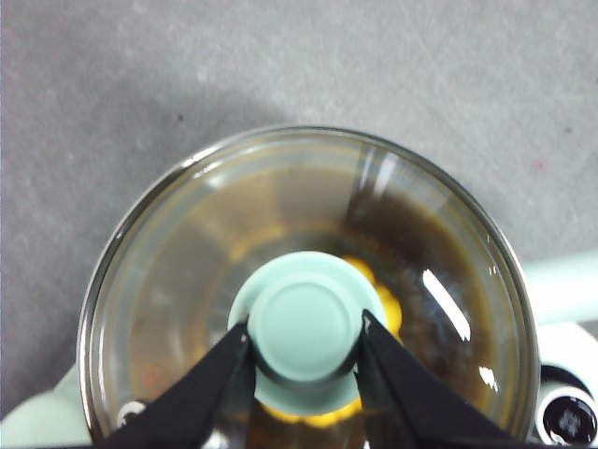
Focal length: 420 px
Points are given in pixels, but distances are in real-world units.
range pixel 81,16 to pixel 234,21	13cm
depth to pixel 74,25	35cm
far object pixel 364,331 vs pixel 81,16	pixel 81,16
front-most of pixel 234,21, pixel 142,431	pixel 142,431
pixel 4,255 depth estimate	31cm
